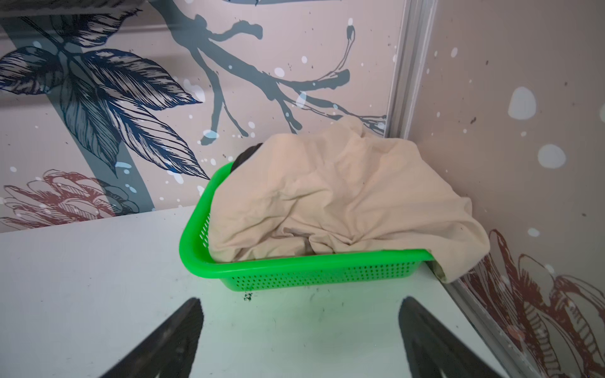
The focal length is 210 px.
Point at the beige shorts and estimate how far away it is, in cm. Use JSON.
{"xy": [344, 196], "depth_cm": 30.8}
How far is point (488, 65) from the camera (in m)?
0.271
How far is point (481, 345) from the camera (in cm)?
25.4
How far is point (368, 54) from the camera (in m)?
0.410
